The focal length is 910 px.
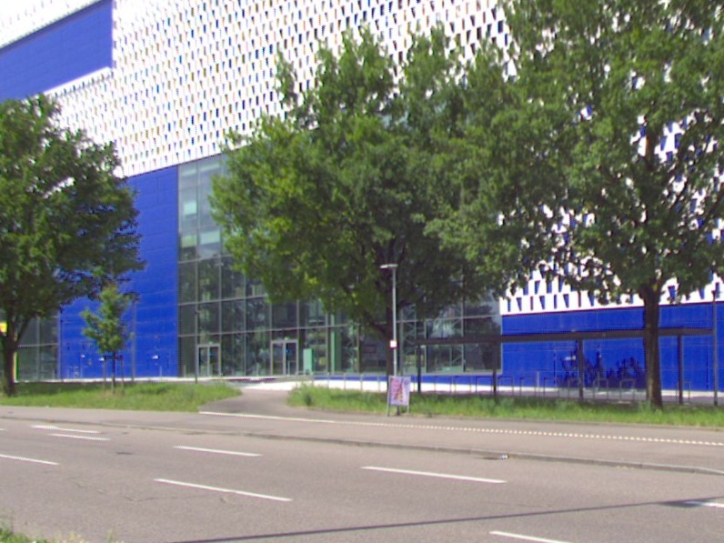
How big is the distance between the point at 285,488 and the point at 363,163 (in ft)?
67.8

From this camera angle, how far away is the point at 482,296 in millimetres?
35258

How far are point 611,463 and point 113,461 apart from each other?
28.5 ft

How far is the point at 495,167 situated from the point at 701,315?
18.7 m

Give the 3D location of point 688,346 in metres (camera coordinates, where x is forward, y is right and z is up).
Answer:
(39.38, 14.77, -3.27)

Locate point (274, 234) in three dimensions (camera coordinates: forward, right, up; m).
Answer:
(31.33, -2.85, 1.18)

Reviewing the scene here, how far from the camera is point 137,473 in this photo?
13.9 m

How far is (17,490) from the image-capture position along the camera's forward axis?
1175 centimetres

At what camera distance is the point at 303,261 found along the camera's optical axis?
112ft

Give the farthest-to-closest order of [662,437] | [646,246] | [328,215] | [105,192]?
[105,192] → [328,215] → [646,246] → [662,437]

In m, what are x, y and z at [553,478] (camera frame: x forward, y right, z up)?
(13.34, 2.90, -3.04)

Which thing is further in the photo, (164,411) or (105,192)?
(105,192)

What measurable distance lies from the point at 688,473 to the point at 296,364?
45.1 meters

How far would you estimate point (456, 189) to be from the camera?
37.5 metres

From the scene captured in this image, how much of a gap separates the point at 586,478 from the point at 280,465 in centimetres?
529

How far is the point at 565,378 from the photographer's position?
43.9 meters

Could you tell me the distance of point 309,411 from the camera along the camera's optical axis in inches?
1258

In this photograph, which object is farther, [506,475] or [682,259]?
[682,259]

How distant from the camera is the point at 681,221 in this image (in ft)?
81.7

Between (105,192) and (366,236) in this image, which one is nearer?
(366,236)

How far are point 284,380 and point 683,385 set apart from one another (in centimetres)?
2539

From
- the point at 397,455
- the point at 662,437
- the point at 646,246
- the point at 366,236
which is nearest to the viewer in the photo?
the point at 397,455

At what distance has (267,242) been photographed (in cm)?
3126
